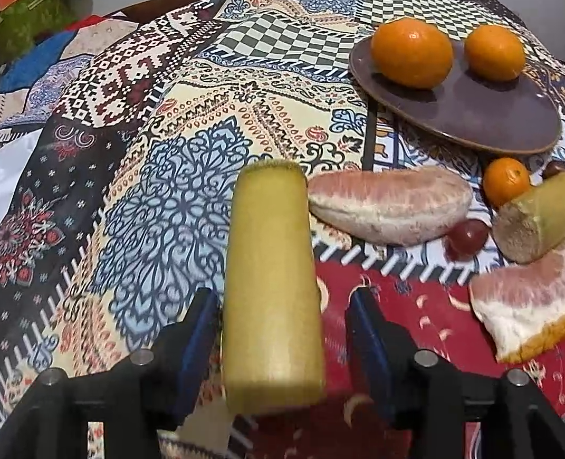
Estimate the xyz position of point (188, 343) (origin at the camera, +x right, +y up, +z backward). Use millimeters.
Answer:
(-28, -34, -89)

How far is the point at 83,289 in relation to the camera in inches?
6.13

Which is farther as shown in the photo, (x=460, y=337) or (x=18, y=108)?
(x=18, y=108)

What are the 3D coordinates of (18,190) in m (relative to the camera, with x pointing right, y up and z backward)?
(-0.232, 0.030, -0.214)

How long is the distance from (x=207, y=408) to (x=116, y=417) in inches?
2.66

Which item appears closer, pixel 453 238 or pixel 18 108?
pixel 453 238

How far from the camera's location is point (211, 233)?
0.499 ft

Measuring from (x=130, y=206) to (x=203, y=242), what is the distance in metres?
0.06

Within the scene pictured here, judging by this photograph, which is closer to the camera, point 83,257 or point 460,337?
point 460,337

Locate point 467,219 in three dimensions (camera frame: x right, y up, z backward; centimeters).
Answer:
(9.7, 0.4, -15.0)

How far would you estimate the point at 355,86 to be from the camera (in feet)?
0.75

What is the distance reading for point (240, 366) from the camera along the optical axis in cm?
9.7

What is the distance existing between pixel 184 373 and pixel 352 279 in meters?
0.09

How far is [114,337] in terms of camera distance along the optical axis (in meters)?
0.12

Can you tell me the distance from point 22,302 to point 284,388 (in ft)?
0.57

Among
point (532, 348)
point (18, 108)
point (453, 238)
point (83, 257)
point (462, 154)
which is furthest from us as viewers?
point (18, 108)

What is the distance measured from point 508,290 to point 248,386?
0.12m

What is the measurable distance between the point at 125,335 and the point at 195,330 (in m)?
0.05

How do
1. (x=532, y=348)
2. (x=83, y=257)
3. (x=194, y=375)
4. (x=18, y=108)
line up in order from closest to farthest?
(x=194, y=375), (x=532, y=348), (x=83, y=257), (x=18, y=108)

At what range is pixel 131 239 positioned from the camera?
15.7cm

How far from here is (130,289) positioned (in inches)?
5.39

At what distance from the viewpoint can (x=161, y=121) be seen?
20.3 cm

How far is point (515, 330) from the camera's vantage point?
4.35 inches
